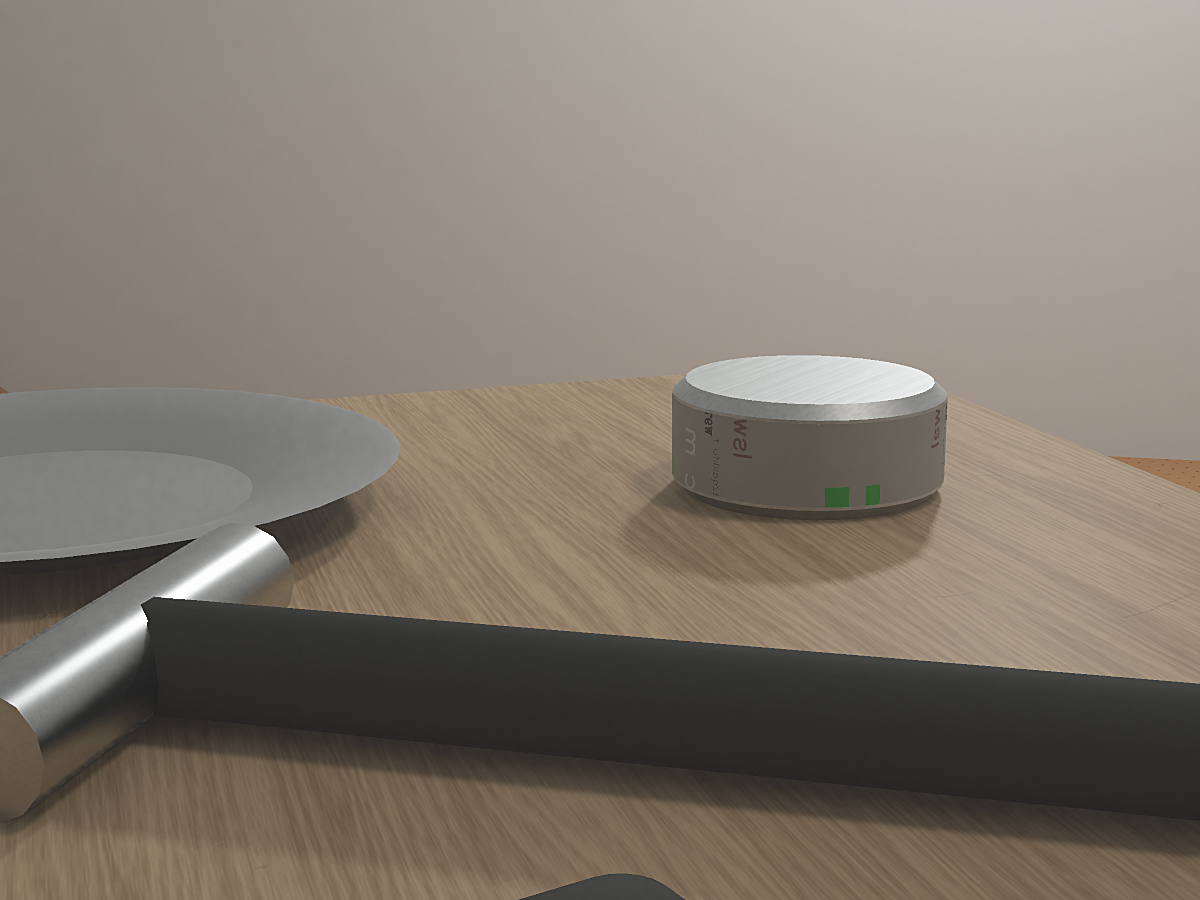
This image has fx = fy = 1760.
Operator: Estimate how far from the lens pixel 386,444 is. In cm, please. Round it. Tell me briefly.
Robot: 54 cm.
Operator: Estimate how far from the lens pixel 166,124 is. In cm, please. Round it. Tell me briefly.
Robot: 375 cm.
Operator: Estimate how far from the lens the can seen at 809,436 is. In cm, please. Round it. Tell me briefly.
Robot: 51 cm.
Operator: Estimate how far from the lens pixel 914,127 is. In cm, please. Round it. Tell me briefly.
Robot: 340 cm.
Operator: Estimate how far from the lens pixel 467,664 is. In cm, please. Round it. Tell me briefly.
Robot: 34 cm.
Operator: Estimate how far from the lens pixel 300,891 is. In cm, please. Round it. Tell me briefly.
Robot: 30 cm.
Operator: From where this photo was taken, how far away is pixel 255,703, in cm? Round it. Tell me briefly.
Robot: Somewhere near 35 cm.
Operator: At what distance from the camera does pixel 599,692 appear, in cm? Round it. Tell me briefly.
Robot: It's about 34 cm away.
